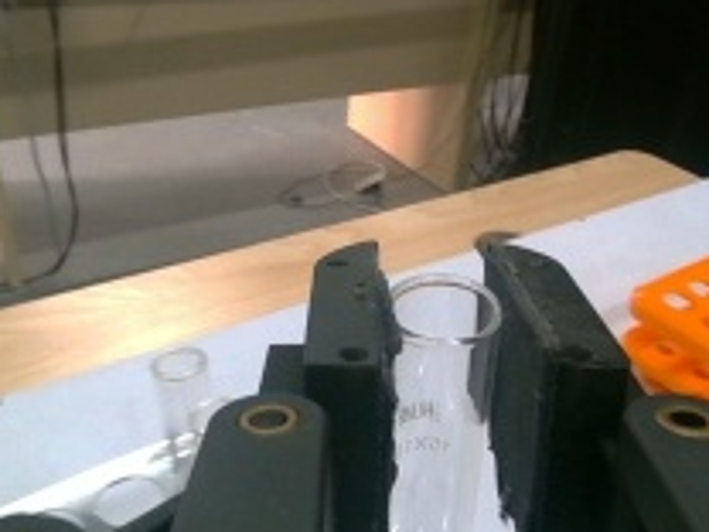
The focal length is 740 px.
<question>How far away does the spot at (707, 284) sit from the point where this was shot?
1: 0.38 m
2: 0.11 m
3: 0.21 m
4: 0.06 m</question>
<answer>1</answer>
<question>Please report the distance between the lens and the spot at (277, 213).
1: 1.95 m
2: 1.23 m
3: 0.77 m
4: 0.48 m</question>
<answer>1</answer>
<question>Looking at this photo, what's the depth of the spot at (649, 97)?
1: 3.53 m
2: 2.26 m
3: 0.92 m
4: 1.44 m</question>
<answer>4</answer>
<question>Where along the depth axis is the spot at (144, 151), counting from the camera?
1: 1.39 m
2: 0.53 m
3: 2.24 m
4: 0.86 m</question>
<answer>3</answer>
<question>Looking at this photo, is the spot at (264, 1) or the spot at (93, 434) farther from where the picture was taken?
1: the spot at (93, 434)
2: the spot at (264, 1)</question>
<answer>2</answer>
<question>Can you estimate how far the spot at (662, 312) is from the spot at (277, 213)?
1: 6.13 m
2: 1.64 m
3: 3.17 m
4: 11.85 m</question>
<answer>2</answer>
